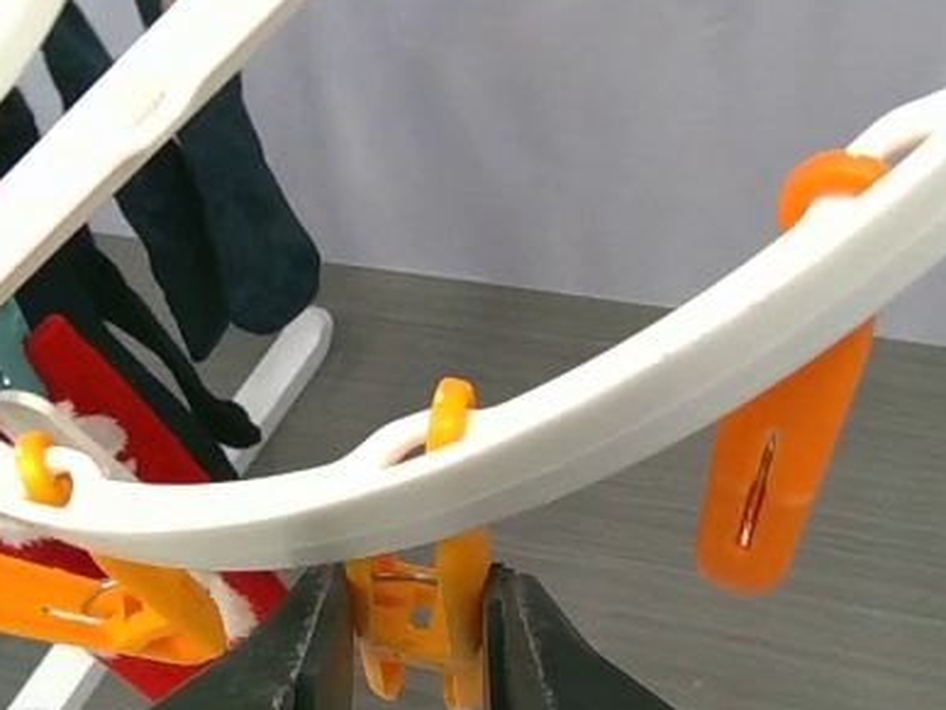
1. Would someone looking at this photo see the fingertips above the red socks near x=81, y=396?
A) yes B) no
B
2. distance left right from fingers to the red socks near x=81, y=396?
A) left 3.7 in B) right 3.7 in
A
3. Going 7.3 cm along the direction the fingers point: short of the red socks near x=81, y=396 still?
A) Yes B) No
A
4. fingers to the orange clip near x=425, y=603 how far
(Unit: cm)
0.8 cm.
